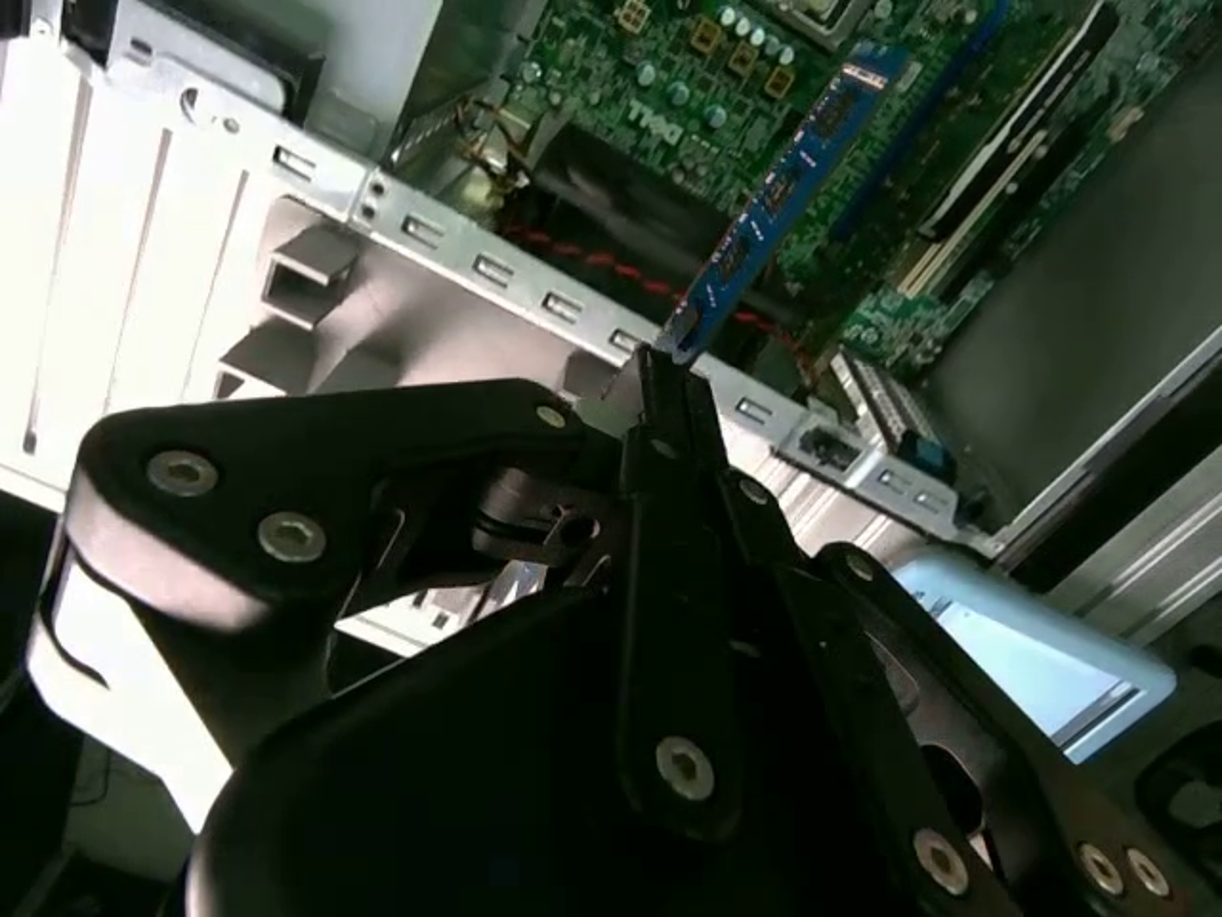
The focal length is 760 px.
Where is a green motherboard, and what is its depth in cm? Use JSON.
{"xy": [648, 75], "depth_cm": 32.0}
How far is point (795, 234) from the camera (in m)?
0.359
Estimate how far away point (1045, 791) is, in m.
0.089
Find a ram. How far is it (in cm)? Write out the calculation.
Location: (772, 191)
Edge pixels: (672, 356), (885, 48)
Span in the image = √((885 − 672)² + (356 − 48)²) = 374 px
Physical span ≈ 7.8 cm
Depth = focal length × physical span / span in the image = 760 × 7.8 / 374 = 15.9 cm
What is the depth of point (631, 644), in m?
0.077
